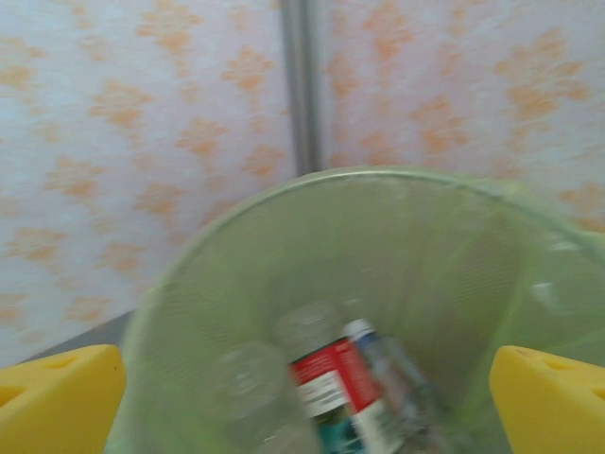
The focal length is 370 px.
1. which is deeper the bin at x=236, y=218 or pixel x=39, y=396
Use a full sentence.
Comparing pixel x=39, y=396 and the bin at x=236, y=218, the more distant object is the bin at x=236, y=218.
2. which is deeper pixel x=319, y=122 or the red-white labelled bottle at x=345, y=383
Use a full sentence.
Comparing the red-white labelled bottle at x=345, y=383 and pixel x=319, y=122, the more distant object is pixel x=319, y=122.
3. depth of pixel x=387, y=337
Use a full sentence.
The depth of pixel x=387, y=337 is 14 inches.
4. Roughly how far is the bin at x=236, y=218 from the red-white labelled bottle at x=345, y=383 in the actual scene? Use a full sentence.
Taking depth into account, the bin at x=236, y=218 and the red-white labelled bottle at x=345, y=383 are 6 inches apart.
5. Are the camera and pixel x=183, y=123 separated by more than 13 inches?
yes
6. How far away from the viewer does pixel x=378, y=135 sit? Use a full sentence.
Seen from the camera, pixel x=378, y=135 lies at a depth of 15 inches.
